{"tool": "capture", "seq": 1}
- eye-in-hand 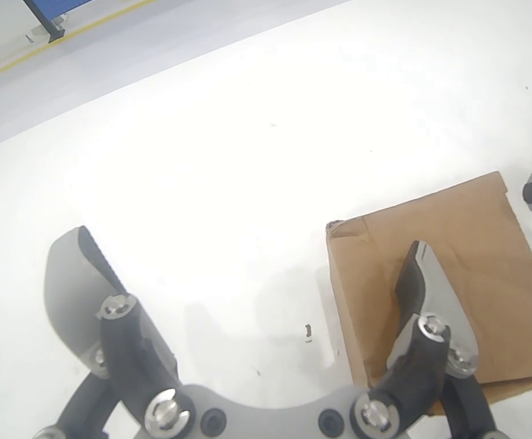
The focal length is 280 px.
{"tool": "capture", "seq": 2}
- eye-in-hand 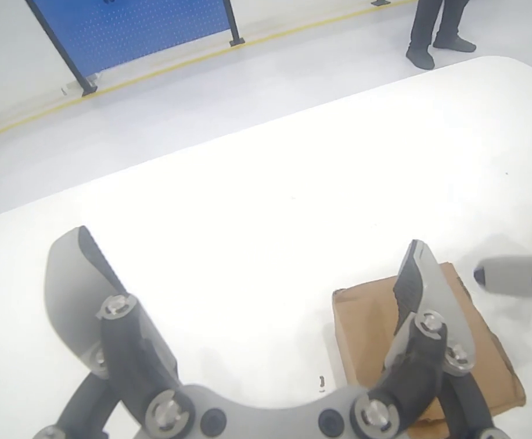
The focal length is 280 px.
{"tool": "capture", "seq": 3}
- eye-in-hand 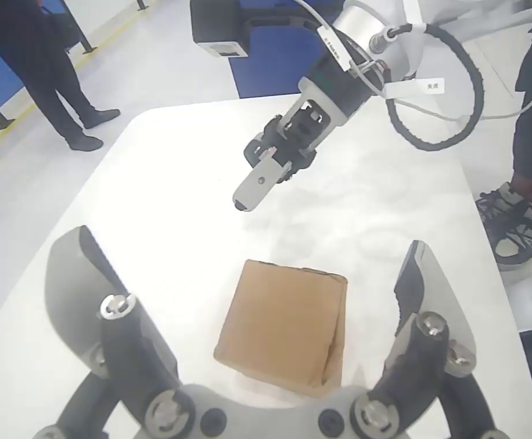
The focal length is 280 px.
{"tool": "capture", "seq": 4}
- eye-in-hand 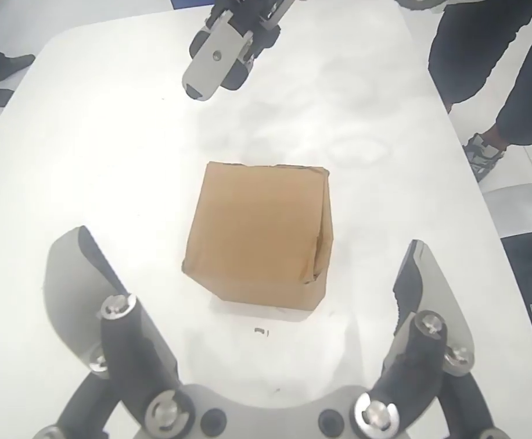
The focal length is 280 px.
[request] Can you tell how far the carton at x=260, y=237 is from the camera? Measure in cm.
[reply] 16.4 cm
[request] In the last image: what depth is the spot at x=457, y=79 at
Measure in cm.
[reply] 78.8 cm
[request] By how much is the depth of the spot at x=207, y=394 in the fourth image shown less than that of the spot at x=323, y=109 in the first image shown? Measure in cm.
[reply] 23.5 cm
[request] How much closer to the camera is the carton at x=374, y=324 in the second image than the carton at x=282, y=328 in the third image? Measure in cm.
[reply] 3.2 cm
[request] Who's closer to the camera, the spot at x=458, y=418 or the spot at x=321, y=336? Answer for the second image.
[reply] the spot at x=458, y=418
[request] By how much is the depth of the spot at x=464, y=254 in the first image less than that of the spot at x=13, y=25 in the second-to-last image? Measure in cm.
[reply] 116.1 cm
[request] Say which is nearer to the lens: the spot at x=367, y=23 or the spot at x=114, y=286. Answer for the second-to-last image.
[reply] the spot at x=114, y=286
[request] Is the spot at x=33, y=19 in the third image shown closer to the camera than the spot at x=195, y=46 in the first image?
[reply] yes
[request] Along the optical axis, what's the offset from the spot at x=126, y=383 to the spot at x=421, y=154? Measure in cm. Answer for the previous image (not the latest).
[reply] 32.2 cm
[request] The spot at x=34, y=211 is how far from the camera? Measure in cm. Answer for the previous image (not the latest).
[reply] 168.4 cm
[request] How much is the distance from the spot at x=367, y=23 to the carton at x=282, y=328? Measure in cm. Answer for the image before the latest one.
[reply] 23.0 cm
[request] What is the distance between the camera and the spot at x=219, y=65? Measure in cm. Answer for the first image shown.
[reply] 37.5 cm
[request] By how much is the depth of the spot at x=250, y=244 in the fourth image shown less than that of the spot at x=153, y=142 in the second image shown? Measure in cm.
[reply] 181.7 cm
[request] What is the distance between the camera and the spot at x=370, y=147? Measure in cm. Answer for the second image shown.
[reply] 38.5 cm
